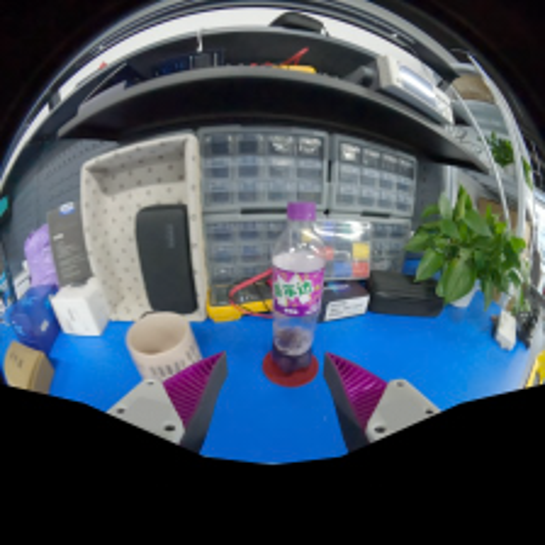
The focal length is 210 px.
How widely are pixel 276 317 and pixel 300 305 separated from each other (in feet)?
0.134

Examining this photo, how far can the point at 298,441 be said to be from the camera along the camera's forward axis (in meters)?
0.194

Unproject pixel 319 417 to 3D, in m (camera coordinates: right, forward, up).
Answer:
(0.061, 0.226, -0.191)

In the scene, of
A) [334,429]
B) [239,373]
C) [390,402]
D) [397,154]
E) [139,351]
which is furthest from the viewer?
[397,154]

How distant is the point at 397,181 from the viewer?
1.492ft

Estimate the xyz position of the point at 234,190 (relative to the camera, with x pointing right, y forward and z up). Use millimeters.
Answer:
(-79, 414, 167)

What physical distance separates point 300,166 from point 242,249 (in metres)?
0.223

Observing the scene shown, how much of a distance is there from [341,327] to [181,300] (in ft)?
1.059

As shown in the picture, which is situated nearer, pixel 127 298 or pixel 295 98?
pixel 295 98

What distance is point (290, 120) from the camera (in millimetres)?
486

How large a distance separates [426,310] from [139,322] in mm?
571

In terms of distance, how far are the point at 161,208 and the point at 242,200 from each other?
17.0 centimetres

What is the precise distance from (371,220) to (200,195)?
406mm

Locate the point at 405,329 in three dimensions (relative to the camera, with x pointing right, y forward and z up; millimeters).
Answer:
(282, 379, -124)

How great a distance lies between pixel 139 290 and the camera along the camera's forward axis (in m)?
0.440

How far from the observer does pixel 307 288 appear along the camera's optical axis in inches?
8.84

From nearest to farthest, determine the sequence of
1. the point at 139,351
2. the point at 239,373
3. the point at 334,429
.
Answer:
1. the point at 334,429
2. the point at 139,351
3. the point at 239,373

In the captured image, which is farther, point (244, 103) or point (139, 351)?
point (244, 103)

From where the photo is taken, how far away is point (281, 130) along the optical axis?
37.1 centimetres

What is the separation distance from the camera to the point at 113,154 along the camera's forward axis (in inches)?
9.60

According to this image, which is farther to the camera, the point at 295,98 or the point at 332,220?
the point at 332,220

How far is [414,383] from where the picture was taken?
9.89 inches

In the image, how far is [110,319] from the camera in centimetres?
37.6
